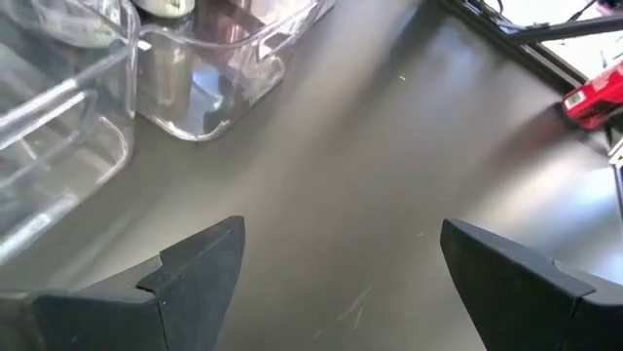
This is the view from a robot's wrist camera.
(1) Which is further off, point 163,79 or point 553,71?
Solution: point 553,71
(2) So how far away from us is point 414,71 in this picture? I need it in m.
Solution: 0.427 m
(3) Find the distance between point 508,169 and point 590,190. I need it in m.
Solution: 0.157 m
(4) Is point 508,169 further back in the scene than point 155,95?
Solution: yes
(5) At what distance from the camera does point 242,207 appear? I need it in m.
Solution: 0.249 m
(6) Is distance camera to point 590,190 smaller than 0.3 m?
Solution: no
(7) How far apart, point to point, are point 163,79 and point 242,207? I need it in m.
Solution: 0.107 m
